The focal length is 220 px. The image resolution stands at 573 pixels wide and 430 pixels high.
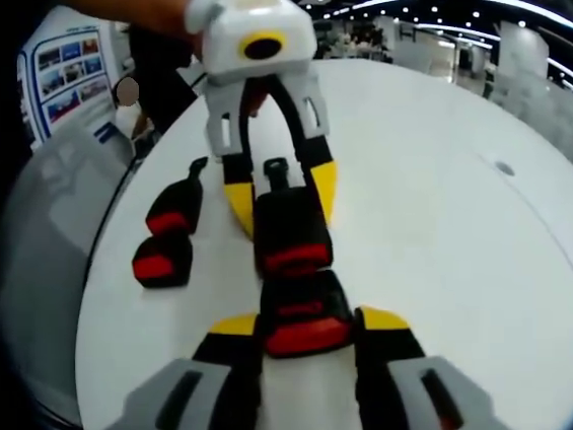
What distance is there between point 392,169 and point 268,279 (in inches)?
7.32

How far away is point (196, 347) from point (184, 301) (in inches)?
1.54

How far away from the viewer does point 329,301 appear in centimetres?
10.4

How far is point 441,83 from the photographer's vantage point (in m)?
0.618

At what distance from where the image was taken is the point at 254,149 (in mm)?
297

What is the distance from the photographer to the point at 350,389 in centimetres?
8.8

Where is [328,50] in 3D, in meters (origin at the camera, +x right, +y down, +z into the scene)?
(0.937, -4.043, 4.019)

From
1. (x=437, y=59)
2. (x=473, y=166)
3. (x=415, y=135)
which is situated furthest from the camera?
(x=437, y=59)

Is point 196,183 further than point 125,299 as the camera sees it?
Yes

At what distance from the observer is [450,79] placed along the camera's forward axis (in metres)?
3.204

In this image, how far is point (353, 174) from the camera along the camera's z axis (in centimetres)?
22.1

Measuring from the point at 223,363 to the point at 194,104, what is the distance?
2.733ft

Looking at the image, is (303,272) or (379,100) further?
(379,100)

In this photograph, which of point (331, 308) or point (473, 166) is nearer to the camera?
point (331, 308)

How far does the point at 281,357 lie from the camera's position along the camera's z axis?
10.2cm

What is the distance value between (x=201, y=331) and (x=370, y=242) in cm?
14.4

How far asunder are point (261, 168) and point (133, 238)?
0.179m

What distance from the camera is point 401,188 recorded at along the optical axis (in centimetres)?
19.7

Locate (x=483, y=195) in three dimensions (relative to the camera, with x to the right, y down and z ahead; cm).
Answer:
(22.8, -2.5, 17.0)

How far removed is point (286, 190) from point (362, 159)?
0.394ft

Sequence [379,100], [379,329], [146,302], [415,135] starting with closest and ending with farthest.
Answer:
1. [379,329]
2. [146,302]
3. [415,135]
4. [379,100]

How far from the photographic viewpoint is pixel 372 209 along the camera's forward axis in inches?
7.18

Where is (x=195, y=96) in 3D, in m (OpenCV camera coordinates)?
(-0.460, -0.583, 0.875)
